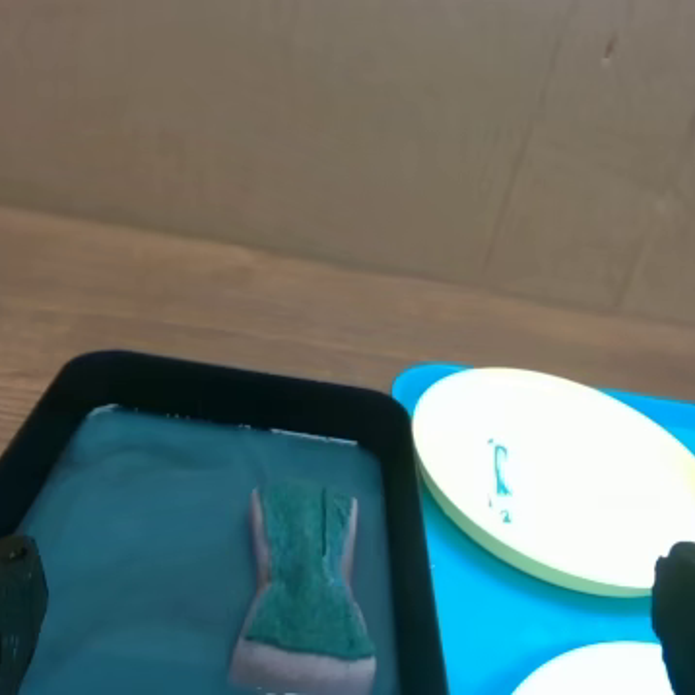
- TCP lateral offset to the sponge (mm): left: 18
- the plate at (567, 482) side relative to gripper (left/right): right
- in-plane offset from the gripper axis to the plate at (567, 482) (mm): right: 132; down: 172
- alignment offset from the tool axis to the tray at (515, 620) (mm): right: 76; down: 170
